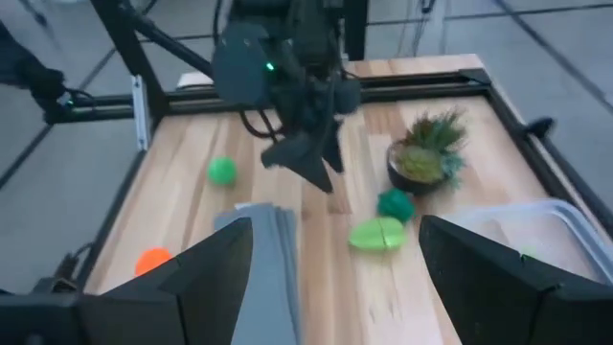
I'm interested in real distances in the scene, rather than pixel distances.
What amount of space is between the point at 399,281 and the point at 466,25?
9.783 feet

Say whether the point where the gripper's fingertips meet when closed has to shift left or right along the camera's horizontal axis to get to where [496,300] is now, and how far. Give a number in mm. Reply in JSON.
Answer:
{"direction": "right", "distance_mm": 32}

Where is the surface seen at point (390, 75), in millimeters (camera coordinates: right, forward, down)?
(196, 741, -235)

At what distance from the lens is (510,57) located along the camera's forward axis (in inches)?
91.90

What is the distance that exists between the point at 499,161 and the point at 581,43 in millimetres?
2735

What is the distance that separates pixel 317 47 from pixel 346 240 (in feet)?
0.919

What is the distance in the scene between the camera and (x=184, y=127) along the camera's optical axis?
0.681m

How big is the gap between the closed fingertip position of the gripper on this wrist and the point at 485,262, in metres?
0.048

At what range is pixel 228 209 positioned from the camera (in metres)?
0.528

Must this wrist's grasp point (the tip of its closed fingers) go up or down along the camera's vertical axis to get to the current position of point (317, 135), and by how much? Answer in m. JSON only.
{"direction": "up", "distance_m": 0.063}

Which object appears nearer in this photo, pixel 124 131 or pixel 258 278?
pixel 258 278

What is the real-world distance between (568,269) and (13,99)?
3.369m

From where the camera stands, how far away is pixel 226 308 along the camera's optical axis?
0.081 m

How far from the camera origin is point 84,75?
251.9cm

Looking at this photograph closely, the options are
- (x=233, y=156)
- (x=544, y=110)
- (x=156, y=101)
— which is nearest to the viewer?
(x=233, y=156)

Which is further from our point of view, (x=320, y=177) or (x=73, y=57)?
(x=73, y=57)

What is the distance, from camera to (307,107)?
0.361m

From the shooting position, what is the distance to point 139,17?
552 millimetres

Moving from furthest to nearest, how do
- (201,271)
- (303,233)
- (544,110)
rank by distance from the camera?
(544,110), (303,233), (201,271)

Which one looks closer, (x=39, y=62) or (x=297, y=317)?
(x=297, y=317)

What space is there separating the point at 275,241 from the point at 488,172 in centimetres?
38.7

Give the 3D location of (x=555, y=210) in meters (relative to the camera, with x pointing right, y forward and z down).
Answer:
(0.383, 0.478, 0.057)

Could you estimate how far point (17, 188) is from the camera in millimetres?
1770

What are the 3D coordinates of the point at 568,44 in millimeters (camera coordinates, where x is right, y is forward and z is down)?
(2018, 2391, -1001)

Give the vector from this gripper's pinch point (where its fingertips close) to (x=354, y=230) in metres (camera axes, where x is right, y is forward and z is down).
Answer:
(0.058, 0.349, 0.065)

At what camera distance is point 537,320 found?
0.059 m

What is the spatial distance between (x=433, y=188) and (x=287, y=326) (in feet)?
0.964
